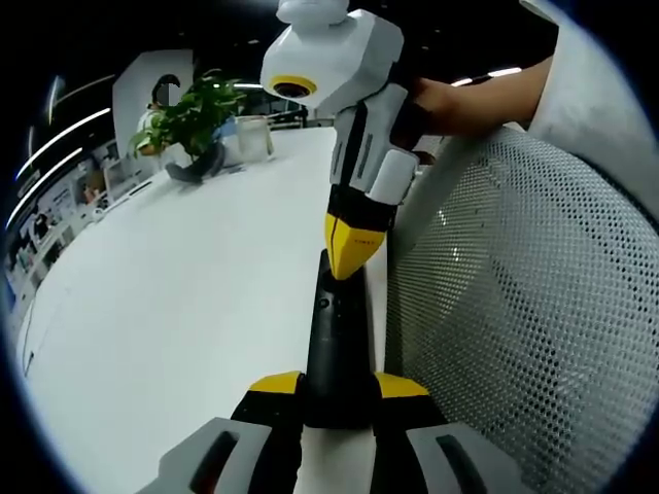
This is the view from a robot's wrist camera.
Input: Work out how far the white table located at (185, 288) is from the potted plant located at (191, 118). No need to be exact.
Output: They're about 52cm apart.
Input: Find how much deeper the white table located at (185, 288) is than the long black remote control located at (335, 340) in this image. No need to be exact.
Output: By about 5cm.
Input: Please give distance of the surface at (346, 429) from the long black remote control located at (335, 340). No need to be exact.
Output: Looks like 6cm.
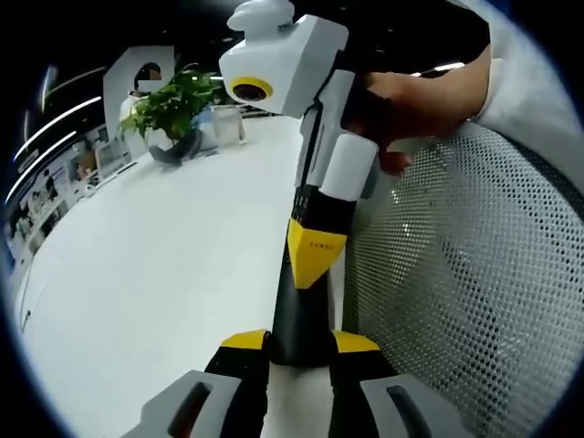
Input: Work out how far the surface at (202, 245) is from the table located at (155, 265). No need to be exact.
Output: They're about 6cm apart.
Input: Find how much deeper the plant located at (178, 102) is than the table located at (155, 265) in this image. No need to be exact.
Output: By about 21cm.
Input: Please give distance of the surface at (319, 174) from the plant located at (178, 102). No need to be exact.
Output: Looks like 60cm.
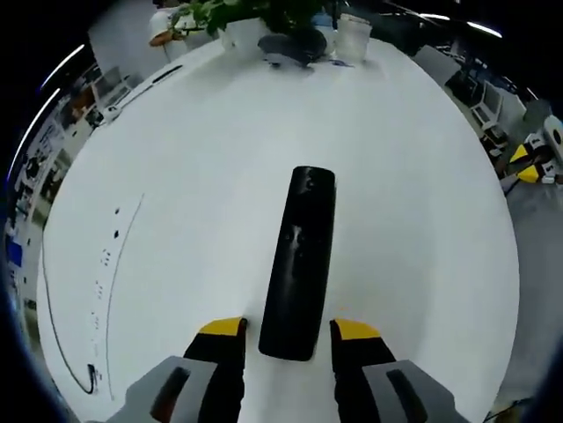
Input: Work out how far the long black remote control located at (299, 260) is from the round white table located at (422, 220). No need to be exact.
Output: They're about 14cm apart.
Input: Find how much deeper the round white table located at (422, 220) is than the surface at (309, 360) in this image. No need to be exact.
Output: By about 4cm.
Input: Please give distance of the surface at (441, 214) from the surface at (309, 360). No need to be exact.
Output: Looks like 20cm.
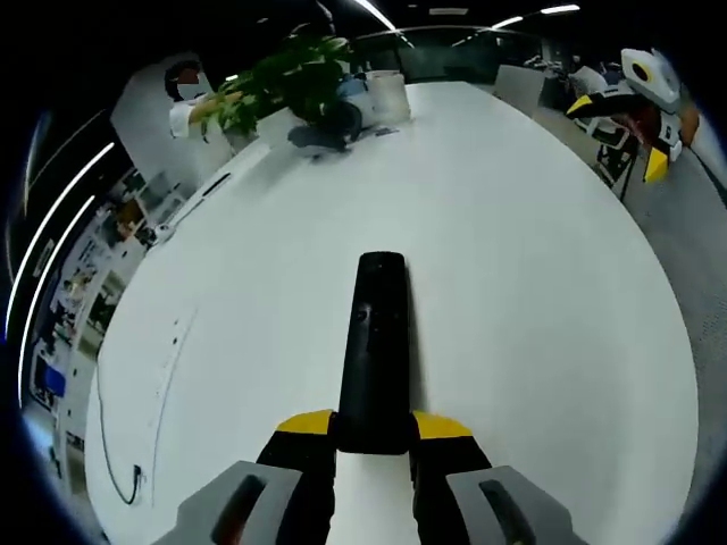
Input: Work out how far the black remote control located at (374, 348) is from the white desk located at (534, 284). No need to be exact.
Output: They're about 14cm apart.
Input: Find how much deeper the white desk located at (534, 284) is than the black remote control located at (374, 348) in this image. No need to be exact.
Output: By about 3cm.
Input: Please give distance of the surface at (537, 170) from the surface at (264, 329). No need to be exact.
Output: Looks like 39cm.
